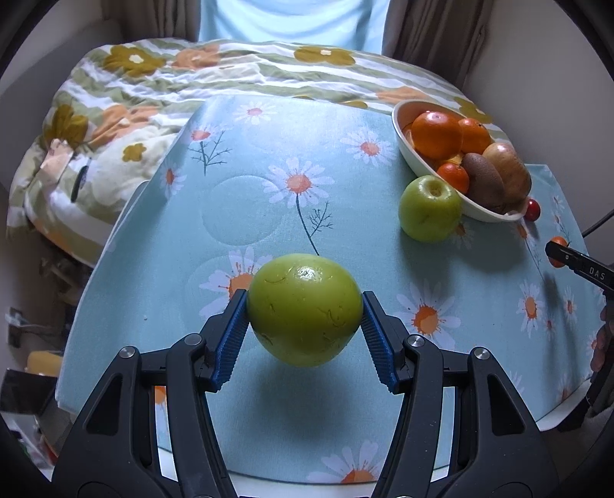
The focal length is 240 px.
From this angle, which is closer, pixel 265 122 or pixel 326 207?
pixel 326 207

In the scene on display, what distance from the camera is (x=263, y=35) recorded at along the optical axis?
1.03 meters

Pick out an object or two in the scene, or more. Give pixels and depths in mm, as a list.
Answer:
- green apple (304,309): 91 mm

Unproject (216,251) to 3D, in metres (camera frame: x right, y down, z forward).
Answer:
(-0.066, 0.013, 0.167)

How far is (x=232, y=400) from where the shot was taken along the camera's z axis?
116 mm

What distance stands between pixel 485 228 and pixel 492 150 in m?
0.09

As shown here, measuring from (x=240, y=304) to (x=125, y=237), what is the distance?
104 millimetres

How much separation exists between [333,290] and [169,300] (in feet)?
0.40

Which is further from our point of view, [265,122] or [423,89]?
[423,89]

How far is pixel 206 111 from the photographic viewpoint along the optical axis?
0.824ft

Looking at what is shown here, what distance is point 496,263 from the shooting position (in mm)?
182

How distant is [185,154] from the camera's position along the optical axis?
0.21 m

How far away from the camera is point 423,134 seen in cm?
20.9

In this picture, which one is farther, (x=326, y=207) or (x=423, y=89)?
(x=423, y=89)

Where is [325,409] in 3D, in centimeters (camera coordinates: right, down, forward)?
(1.3, 11.0, 11.8)

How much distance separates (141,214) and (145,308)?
0.07 m

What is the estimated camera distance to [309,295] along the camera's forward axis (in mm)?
93

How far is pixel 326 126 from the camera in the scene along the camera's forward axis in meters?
0.25
